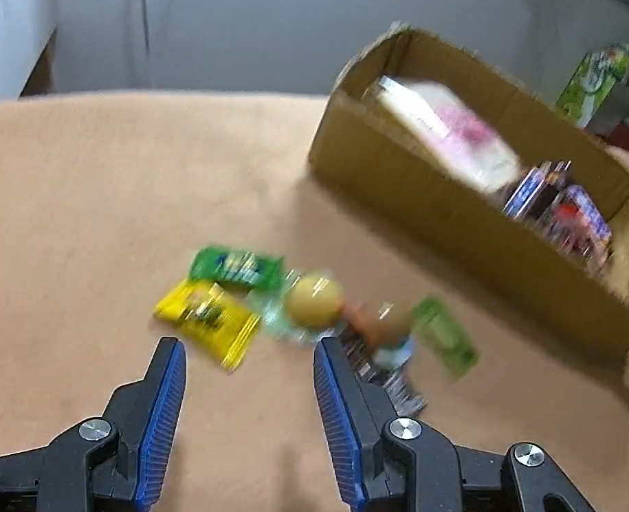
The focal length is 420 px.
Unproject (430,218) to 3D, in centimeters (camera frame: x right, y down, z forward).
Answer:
(6.6, -2.1, 23.4)

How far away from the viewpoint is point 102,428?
0.248 ft

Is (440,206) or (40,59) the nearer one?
(440,206)

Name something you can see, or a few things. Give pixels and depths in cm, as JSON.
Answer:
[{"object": "round yellowish snack", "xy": [315, 299], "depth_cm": 19.7}, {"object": "tan cloth", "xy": [38, 265], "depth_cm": 18.0}, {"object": "green carton", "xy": [595, 82], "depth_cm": 77.8}, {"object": "yellow packet", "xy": [207, 323], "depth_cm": 18.5}, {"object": "cardboard box", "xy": [458, 224], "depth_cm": 22.5}, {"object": "light green packet", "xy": [445, 337], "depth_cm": 22.1}]

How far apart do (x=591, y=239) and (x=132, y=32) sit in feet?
2.260

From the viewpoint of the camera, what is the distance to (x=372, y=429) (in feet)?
0.280

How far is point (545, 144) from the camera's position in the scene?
0.322 meters

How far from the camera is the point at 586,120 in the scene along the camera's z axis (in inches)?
32.57

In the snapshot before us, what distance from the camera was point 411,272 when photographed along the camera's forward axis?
24.3cm

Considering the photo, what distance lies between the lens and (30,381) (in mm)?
148

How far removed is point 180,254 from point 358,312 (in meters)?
0.093

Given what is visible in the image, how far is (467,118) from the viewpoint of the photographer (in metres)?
0.282

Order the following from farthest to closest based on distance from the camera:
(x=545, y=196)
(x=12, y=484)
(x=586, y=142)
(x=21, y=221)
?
(x=586, y=142), (x=545, y=196), (x=21, y=221), (x=12, y=484)

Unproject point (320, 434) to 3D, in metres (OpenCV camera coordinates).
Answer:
(0.005, 0.079, 0.176)

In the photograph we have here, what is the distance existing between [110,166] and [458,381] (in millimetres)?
233

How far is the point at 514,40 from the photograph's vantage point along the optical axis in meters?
0.735

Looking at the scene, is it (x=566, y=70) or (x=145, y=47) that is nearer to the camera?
(x=145, y=47)

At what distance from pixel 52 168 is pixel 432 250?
0.238 meters
